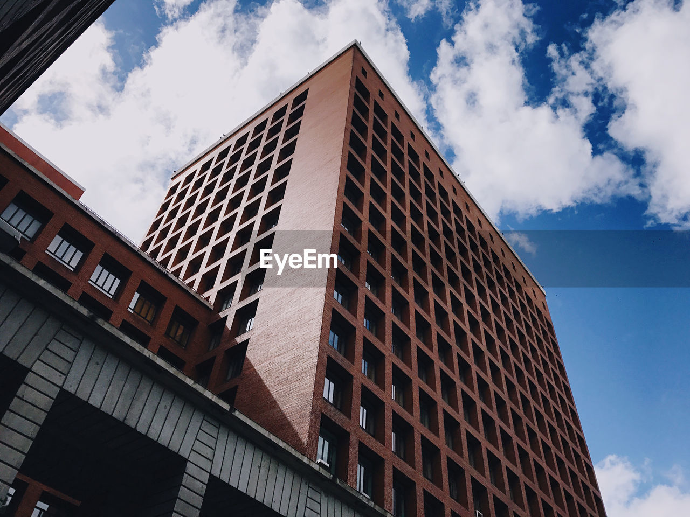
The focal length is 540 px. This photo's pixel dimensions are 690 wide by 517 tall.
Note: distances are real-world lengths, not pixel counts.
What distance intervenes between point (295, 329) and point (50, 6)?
19919 millimetres

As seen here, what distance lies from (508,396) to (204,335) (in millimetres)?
26411

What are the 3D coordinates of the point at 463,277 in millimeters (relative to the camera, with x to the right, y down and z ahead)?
(11152, 1795, 50625)

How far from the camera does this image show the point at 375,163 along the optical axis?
45219 mm

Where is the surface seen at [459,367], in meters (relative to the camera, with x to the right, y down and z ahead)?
(8.56, 8.20, 40.53)

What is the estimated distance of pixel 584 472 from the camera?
175 ft

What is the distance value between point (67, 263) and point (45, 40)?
763 inches

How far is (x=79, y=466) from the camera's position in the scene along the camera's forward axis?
62.1ft

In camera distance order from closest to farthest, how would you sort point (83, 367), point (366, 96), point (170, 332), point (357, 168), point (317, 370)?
point (83, 367) → point (317, 370) → point (170, 332) → point (357, 168) → point (366, 96)

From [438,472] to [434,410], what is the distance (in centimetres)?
403

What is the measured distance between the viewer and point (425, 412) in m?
34.1

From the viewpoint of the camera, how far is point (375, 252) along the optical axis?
38656mm

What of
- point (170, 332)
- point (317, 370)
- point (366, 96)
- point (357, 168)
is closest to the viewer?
point (317, 370)

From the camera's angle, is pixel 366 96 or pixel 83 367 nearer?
pixel 83 367

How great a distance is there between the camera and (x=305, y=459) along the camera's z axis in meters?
21.6

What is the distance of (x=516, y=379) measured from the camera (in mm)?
49406

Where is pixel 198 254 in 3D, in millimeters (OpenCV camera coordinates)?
(-12036, -288, 44375)

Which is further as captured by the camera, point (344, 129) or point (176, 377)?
point (344, 129)

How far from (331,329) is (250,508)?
1182 centimetres

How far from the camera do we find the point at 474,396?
39.2m

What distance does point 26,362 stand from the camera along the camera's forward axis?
15984 mm

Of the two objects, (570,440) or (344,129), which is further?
(570,440)

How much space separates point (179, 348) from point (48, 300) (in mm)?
16891
